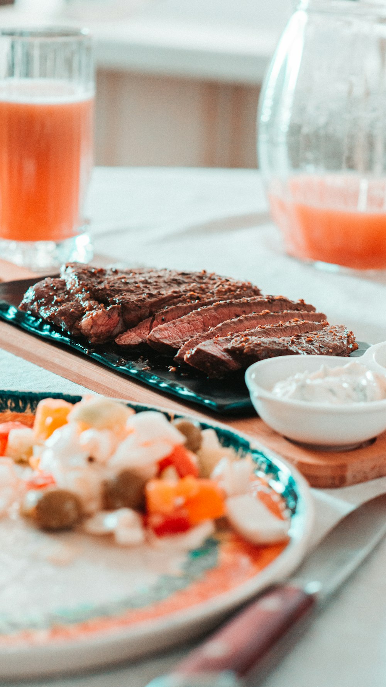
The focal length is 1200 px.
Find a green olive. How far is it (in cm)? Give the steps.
Position in the image: (57, 510)
Edge pixels: (31, 514), (80, 505)
Size in pixels = sqrt((80 - 31)**2 + (514 - 505)**2) = 50 px
Real size ~ 2.3 cm
Depth = focal length * real size / size in pixels = 1200 * 2.3 / 50 = 55.2 cm
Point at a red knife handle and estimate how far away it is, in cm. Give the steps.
Position in the image: (250, 633)
Edge pixels: (180, 674), (313, 594)
Size in pixels = sqrt((313 - 180)**2 + (674 - 594)**2) = 155 px
Real size ~ 6.0 cm
Depth = focal length * real size / size in pixels = 1200 * 6.0 / 155 = 46.5 cm
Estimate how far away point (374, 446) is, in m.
0.649
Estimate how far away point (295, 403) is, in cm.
62.1
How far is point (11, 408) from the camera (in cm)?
64.8
